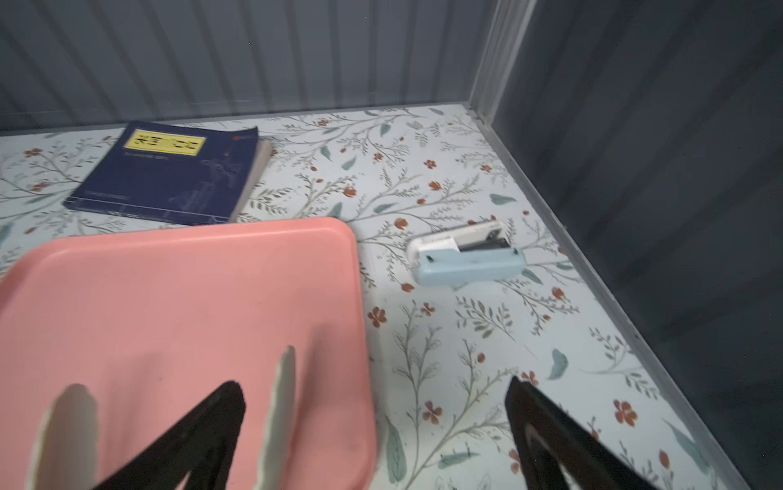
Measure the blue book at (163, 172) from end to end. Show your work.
True size: about 18.4 cm
Opposite edges: (93, 169), (259, 178)
Apparent size = sqrt((259 - 93)^2 + (178 - 169)^2) = 166 px
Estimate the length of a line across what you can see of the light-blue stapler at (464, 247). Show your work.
True size: about 4.9 cm
Opposite edges: (461, 227), (470, 281)
Apparent size = sqrt((470 - 461)^2 + (281 - 227)^2) = 55 px
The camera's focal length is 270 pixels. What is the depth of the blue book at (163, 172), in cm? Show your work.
Depth = focal length * true size / apparent size = 270 * 18.4 / 166 = 29.9 cm
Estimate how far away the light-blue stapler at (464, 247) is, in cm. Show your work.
Depth = focal length * true size / apparent size = 270 * 4.9 / 55 = 24.1 cm
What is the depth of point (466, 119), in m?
0.429
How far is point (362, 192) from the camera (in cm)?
32.7
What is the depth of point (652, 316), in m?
0.275
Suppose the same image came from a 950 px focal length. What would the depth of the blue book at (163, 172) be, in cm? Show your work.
Depth = focal length * true size / apparent size = 950 * 18.4 / 166 = 105.3 cm
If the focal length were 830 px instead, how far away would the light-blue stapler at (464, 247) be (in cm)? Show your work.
Depth = focal length * true size / apparent size = 830 * 4.9 / 55 = 73.9 cm
